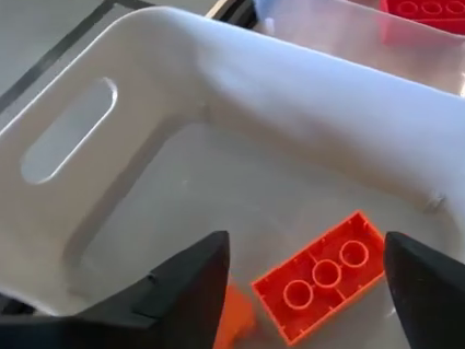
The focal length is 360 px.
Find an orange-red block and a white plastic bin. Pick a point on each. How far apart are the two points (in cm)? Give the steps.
Orange-red block: at (323, 278), depth ≈ 16.4 cm
White plastic bin: at (257, 137), depth ≈ 21.8 cm
Gap in the image plane ≈ 8.0 cm
Depth gap = 21.8 − 16.4 = 5.4 cm
Straight-line distance = √(gap in the image plane² + depth gap²) = √(8.0² + 5.4²) = 9.7 cm
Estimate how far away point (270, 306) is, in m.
0.158
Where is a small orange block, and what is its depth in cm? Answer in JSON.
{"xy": [237, 320], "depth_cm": 16.8}
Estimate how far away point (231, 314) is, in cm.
16.9
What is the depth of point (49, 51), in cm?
158.2
